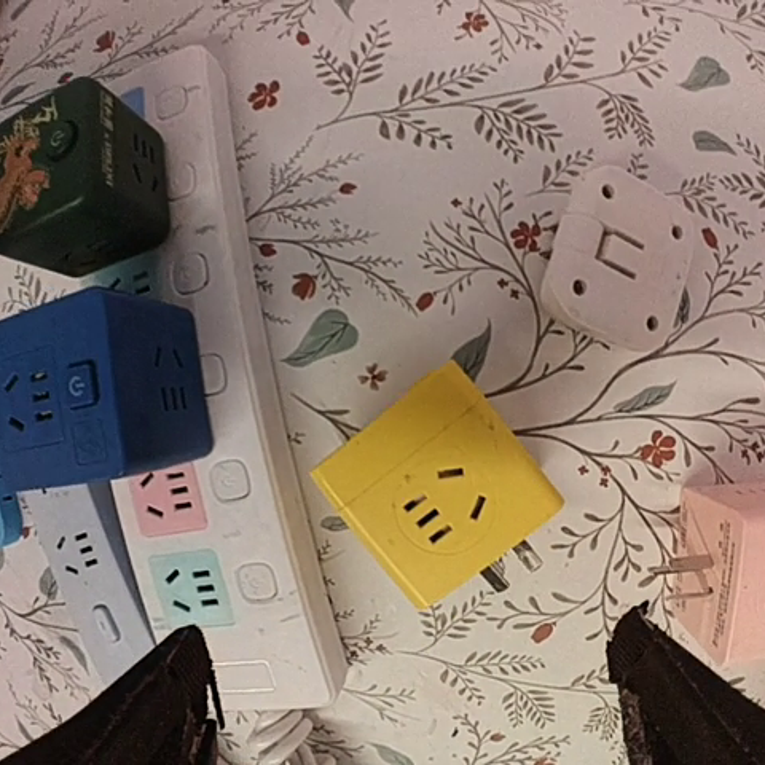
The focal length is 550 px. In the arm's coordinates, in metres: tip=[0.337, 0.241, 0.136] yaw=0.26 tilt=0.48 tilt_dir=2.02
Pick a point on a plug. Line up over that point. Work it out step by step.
Plug: pixel (619, 263)
Spot straight below the gripper: (432, 555)
Offset right in the image ≈ 0.071 m
Offset up in the image ≈ 0.097 m
Image right, in the arm's axes = (cos(yaw), sin(yaw)) = (cos(0.26), sin(0.26)) = (0.966, 0.257)
Image up, in the arm's axes = (-sin(yaw), cos(yaw)) = (-0.257, 0.966)
Move = offset right × image right + offset up × image up = 0.071 × (0.966, 0.257) + 0.097 × (-0.257, 0.966) = (0.044, 0.112) m
Goal = tip + move = (0.337, 0.241) + (0.044, 0.112) = (0.381, 0.353) m
Length of the move = √(0.044² + 0.112²) = 0.120 m
Already lined up (within 0.02 m)? 0.120 ≥ 0.02, so no
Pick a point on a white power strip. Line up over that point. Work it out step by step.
White power strip: pixel (219, 537)
Spot straight below the gripper: (432, 555)
Offset right in the image ≈ -0.085 m
Offset up in the image ≈ -0.004 m
Image right, in the arm's axes = (cos(yaw), sin(yaw)) = (cos(0.26), sin(0.26)) = (0.966, 0.257)
Image up, in the arm's axes = (-sin(yaw), cos(yaw)) = (-0.257, 0.966)
Move = offset right × image right + offset up × image up = -0.085 × (0.966, 0.257) + (-0.004) × (-0.257, 0.966) = (-0.081, -0.026) m
Goal = tip + move = (0.337, 0.241) + (-0.081, -0.026) = (0.256, 0.215) m
Length of the move = √((-0.081)² + (-0.026)²) = 0.085 m
Already lined up (within 0.02 m)? 0.085 ≥ 0.02, so no
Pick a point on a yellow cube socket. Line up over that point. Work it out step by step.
Yellow cube socket: pixel (439, 486)
Spot straight below the gripper: (432, 555)
Offset right in the image ≈ 0.003 m
Offset up in the image ≈ 0.022 m
Image right, in the arm's axes = (cos(yaw), sin(yaw)) = (cos(0.26), sin(0.26)) = (0.966, 0.257)
Image up, in the arm's axes = (-sin(yaw), cos(yaw)) = (-0.257, 0.966)
Move = offset right × image right + offset up × image up = 0.003 × (0.966, 0.257) + 0.022 × (-0.257, 0.966) = (-0.003, 0.022) m
Goal = tip + move = (0.337, 0.241) + (-0.003, 0.022) = (0.334, 0.263) m
Length of the move = √((-0.003)² + 0.022²) = 0.022 m
Already lined up (within 0.02 m)? 0.022 ≥ 0.02, so no
